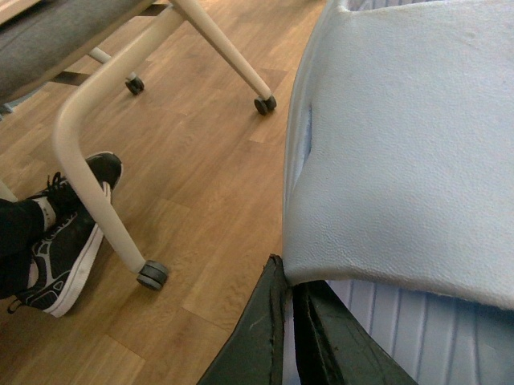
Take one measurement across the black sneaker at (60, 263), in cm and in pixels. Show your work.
Physical size: about 9.9 cm
Edge pixels: (32, 253), (87, 274)
Apparent size = sqrt((87 - 32)^2 + (274 - 253)^2) = 59 px
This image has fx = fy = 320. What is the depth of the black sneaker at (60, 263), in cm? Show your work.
Distance from the camera = focal length * physical size / apparent size = 320 * 9.9 / 59 = 53.7 cm
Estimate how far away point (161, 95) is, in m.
0.99
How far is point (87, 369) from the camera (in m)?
0.56
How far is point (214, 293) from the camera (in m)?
0.58
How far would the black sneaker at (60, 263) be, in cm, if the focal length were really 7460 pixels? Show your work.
Distance from the camera = focal length * physical size / apparent size = 7460 * 9.9 / 59 = 1251.8 cm
